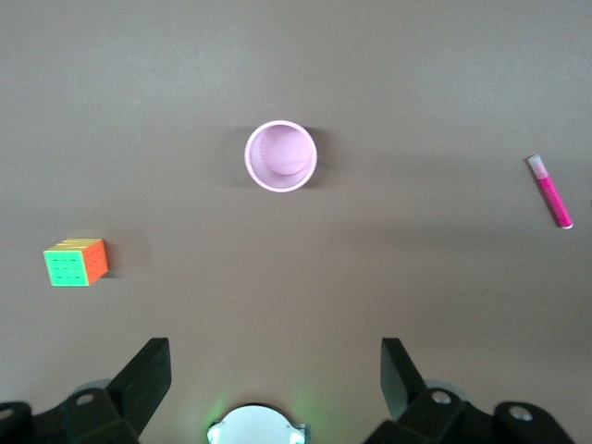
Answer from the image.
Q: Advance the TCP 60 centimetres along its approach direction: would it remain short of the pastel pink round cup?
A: No.
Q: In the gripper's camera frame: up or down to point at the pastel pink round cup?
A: Up.
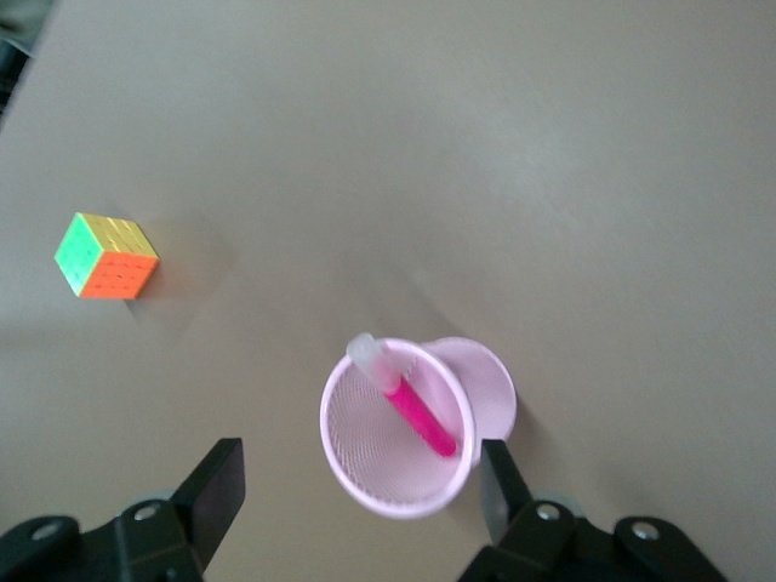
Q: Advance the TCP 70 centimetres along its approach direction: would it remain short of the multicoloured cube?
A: No.
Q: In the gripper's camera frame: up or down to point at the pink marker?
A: Up.
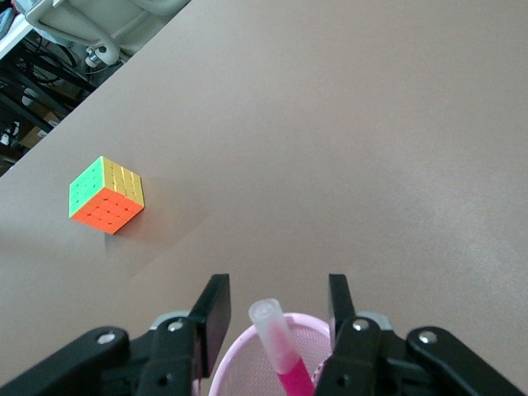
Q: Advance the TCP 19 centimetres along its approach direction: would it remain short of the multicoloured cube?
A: Yes.
